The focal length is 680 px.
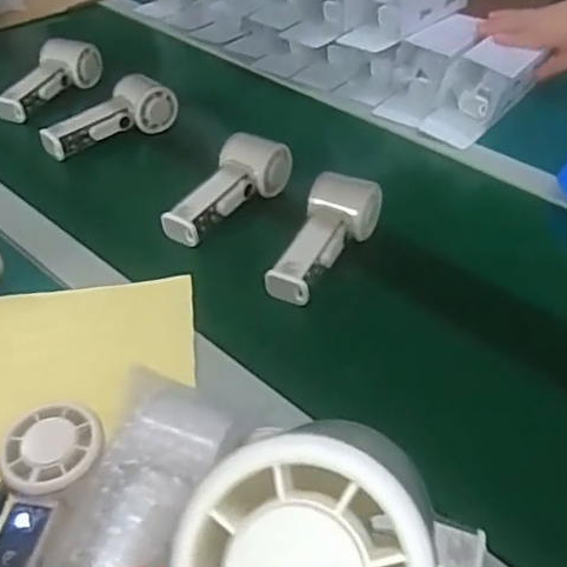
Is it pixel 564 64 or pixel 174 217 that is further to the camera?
pixel 564 64

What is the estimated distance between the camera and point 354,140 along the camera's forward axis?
92.5 cm

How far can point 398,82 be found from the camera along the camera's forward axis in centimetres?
87.9

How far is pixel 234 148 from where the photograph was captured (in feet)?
2.259

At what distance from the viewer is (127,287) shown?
587mm

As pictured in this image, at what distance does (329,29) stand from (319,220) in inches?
15.24

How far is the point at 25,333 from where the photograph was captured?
1.831 ft

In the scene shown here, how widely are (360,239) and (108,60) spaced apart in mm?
746

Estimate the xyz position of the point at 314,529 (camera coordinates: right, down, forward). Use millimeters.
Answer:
(7, 51, 145)

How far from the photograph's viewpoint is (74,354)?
1.781 ft

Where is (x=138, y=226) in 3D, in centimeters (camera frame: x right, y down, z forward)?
(-18.2, -7.5, 86.7)

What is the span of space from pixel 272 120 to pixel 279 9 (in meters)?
0.157

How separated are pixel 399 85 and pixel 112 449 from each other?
25.55 inches

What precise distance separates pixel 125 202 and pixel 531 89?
0.561m

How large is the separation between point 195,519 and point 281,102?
0.866 meters

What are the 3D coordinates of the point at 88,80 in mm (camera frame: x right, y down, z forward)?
(-255, -271, 894)

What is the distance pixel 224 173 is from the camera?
26.85 inches

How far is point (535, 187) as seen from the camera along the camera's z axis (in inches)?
28.72

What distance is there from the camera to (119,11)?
3.808ft
